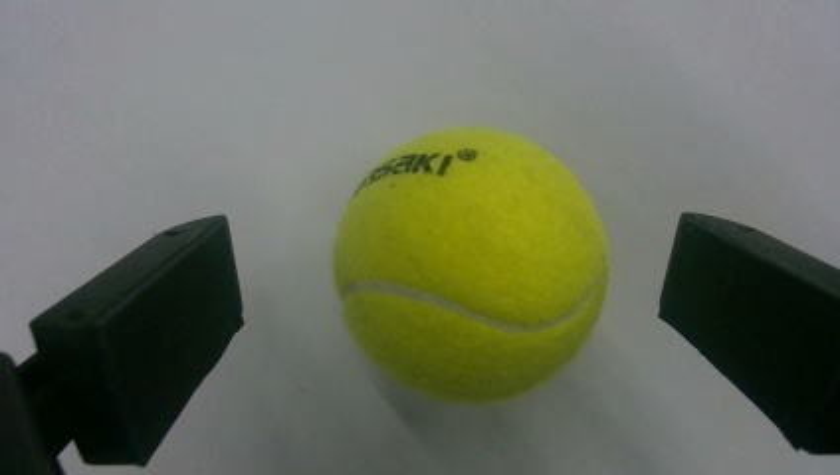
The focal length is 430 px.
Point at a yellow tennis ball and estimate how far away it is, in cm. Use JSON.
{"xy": [472, 266], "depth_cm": 8.0}
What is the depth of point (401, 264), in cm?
8.4
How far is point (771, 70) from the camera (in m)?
0.161
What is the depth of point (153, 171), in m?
0.151
